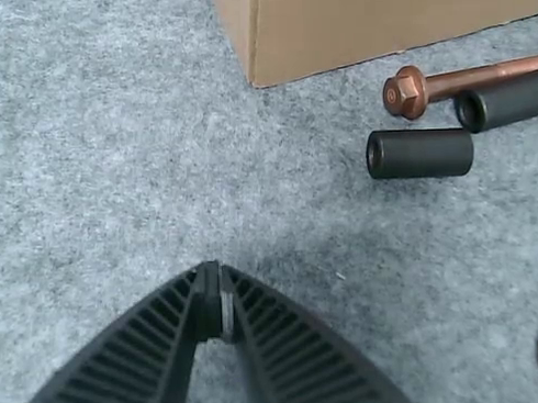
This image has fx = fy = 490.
I'm about to grab the sleeve at [418, 153]. How wide is it in millimetres? Return JSON. Answer: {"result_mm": 17}
Longest side of the sleeve at [418, 153] — how long in millimetres? Return JSON. Answer: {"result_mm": 37}
What's the distance from my viewpoint to the sleeve at [418, 153] in millimetres? Return JSON. Answer: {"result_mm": 177}
